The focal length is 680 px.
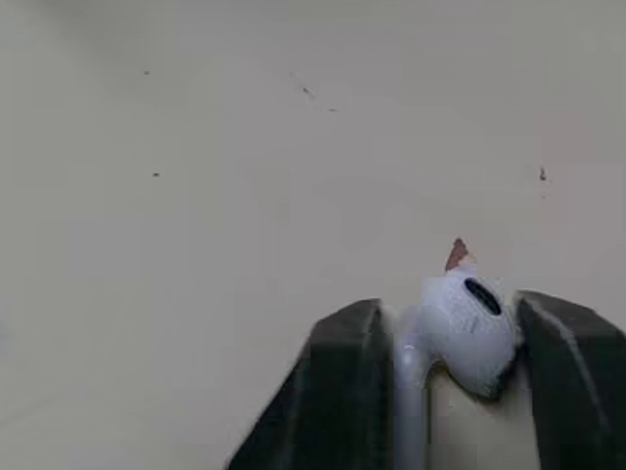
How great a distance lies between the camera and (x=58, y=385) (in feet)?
0.334

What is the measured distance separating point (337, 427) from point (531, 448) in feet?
0.118

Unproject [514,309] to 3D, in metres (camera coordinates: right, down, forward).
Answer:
(0.030, 0.011, 0.097)

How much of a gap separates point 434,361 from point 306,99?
59mm

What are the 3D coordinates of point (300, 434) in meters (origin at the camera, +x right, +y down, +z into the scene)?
(-0.001, 0.020, 0.068)

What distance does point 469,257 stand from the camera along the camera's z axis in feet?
0.343

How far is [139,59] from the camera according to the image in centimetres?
14.0

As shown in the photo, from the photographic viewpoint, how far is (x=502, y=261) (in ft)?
0.343

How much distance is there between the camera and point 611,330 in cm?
7.4

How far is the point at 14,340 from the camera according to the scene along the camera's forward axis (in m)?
0.108

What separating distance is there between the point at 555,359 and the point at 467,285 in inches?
0.85

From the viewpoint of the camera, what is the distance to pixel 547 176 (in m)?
0.115

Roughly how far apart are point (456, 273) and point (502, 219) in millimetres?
13

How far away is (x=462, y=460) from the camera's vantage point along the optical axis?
0.090m

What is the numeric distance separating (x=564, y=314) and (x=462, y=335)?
15mm

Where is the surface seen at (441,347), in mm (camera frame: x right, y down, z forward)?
(18, 16, 94)

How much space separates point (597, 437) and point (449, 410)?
0.101 feet

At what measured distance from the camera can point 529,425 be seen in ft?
0.297
